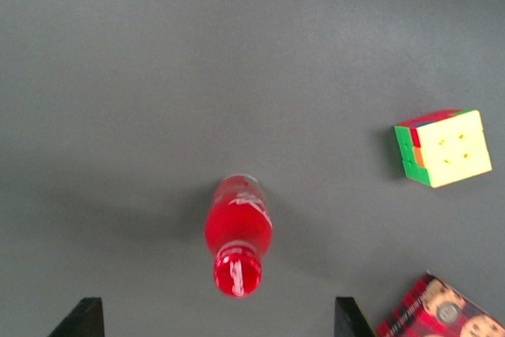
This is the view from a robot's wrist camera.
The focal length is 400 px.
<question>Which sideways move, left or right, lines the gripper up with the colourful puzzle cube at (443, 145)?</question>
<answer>right</answer>
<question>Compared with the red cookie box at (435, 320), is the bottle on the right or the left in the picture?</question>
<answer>left</answer>
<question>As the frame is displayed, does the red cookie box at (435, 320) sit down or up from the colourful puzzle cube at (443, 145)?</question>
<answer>down</answer>
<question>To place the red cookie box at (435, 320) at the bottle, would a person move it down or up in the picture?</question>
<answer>up</answer>
